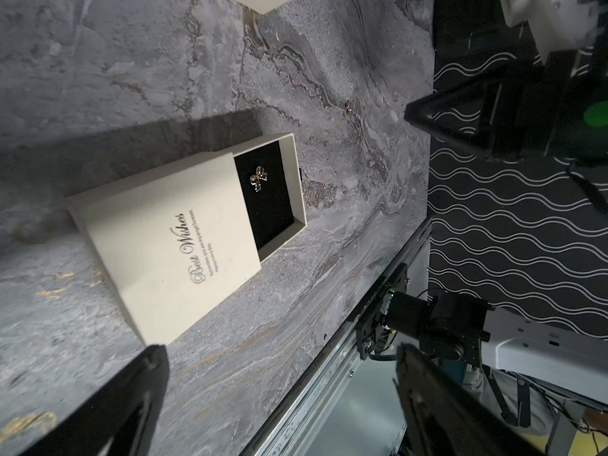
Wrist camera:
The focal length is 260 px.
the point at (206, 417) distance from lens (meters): 0.21
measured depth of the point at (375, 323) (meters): 0.44
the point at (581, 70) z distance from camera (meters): 0.20
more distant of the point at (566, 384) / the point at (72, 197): point at (566, 384)
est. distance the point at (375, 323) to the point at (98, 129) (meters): 0.44
